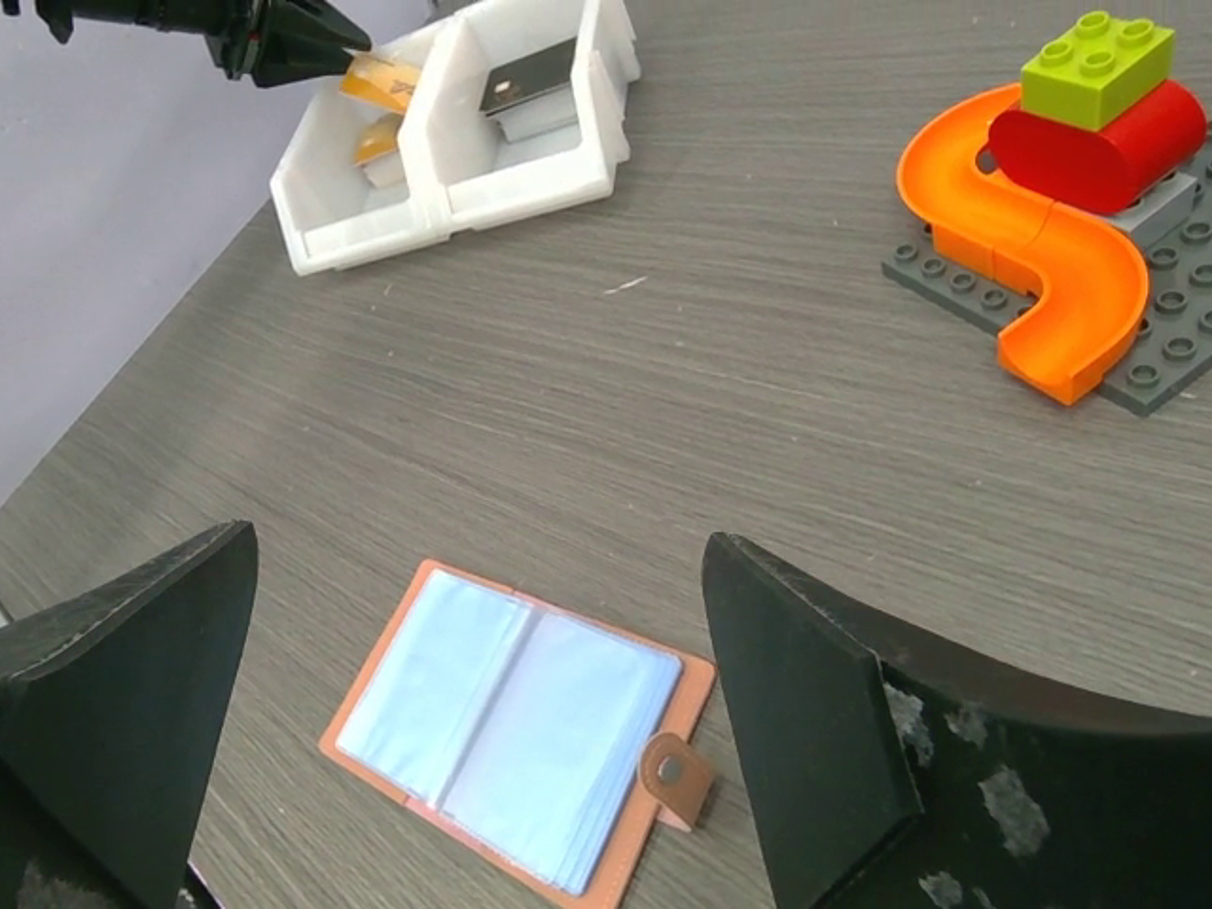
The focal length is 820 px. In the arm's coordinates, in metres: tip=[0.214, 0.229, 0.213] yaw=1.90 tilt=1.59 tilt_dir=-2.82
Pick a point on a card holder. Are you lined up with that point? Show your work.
Card holder: pixel (485, 661)
Where the gripper would land if lowered vertically: (745, 836)
Error right in the image ≈ -0.096 m
Error up in the image ≈ 0.082 m
Image right, in the arm's axes = (cos(yaw), sin(yaw)) = (cos(1.90), sin(1.90)) = (-0.323, 0.946)
Image up, in the arm's axes = (-sin(yaw), cos(yaw)) = (-0.946, -0.323)
Move = error right × image right + error up × image up = -0.096 × (-0.323, 0.946) + 0.082 × (-0.946, -0.323) = (-0.047, -0.117) m
Goal = tip + move = (0.214, 0.229) + (-0.047, -0.117) = (0.167, 0.112) m
Distance to move = √((-0.047)² + (-0.117)²) = 0.126 m
Lined up (within 0.02 m)? 0.126 ≥ 0.02, so no
